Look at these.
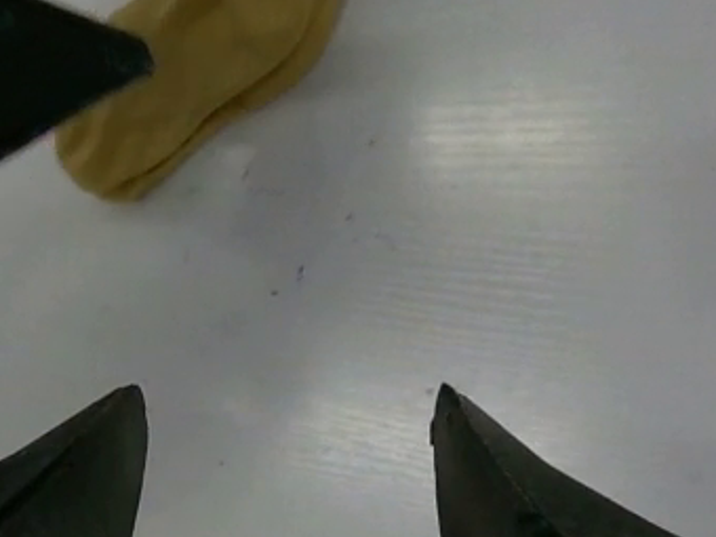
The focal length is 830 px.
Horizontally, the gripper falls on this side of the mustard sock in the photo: right
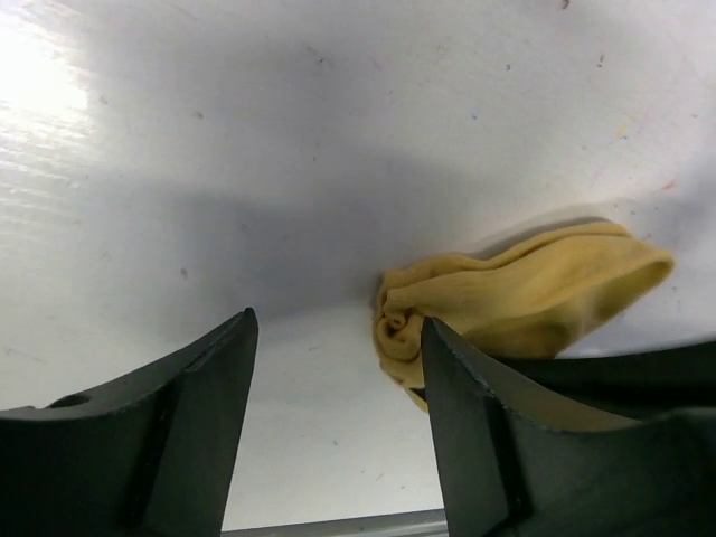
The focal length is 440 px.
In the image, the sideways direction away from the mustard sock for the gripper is left.
